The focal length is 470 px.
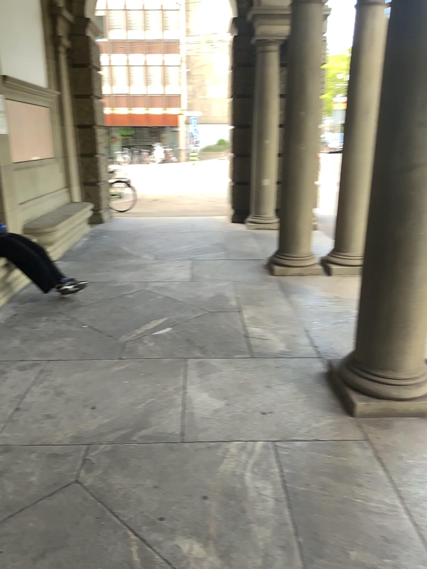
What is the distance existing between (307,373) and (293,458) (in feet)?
3.09

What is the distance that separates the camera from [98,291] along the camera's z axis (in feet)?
16.1

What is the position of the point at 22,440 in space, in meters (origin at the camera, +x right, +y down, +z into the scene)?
(-1.02, 0.87, 2.55)

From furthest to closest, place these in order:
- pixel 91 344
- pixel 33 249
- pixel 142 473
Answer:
pixel 33 249
pixel 91 344
pixel 142 473

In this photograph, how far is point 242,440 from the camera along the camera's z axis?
256 cm

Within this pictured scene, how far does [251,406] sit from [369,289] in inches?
38.9

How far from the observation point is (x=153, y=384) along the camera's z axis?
3121mm

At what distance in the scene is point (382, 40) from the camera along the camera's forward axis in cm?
240

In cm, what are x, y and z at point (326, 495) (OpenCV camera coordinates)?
(52, 99, 216)

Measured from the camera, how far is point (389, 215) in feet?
8.42

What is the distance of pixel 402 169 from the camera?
2492 millimetres

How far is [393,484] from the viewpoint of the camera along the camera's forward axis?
7.34 feet

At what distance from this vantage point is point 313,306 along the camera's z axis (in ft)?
15.1

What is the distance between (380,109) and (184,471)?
6.82 ft

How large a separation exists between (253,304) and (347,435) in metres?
2.12

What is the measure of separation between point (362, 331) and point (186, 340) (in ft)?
4.84

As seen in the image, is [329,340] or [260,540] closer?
[260,540]

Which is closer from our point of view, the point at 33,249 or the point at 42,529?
the point at 42,529

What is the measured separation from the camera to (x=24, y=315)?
432 centimetres

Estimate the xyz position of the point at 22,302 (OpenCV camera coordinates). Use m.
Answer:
(-1.86, 0.23, 4.64)

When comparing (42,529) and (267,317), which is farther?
(267,317)

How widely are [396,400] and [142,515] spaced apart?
5.29 feet

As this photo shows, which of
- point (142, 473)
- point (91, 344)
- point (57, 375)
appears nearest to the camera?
point (142, 473)
